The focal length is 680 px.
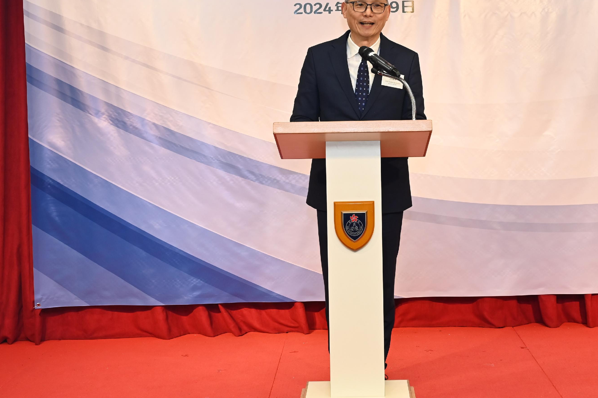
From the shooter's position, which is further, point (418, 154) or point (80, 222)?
point (80, 222)

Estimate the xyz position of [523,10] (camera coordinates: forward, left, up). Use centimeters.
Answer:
(370, -127, 107)

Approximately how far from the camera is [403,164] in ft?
8.63

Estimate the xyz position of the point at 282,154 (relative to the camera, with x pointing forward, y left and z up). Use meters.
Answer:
(2.44, 0.06, 0.16)

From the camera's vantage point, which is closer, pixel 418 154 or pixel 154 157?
pixel 418 154

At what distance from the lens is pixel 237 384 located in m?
3.13

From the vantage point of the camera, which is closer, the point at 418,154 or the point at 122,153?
the point at 418,154

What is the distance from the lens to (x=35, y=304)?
395 cm

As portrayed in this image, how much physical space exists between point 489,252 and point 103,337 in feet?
7.41

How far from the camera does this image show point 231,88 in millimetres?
3806

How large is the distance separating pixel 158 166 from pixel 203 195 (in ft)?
1.00

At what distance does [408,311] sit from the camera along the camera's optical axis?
12.9 feet

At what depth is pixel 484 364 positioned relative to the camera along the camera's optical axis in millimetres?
3239

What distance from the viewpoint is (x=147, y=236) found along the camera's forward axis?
3.92 metres

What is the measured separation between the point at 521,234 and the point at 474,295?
44 cm

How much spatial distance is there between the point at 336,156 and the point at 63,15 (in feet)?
7.52

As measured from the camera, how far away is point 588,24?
3681 millimetres

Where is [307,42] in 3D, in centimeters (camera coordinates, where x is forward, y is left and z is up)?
(378, -5, 88)

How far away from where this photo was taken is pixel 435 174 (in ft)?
12.4

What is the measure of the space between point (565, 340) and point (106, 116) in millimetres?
2805

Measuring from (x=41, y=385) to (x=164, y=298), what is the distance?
86 cm
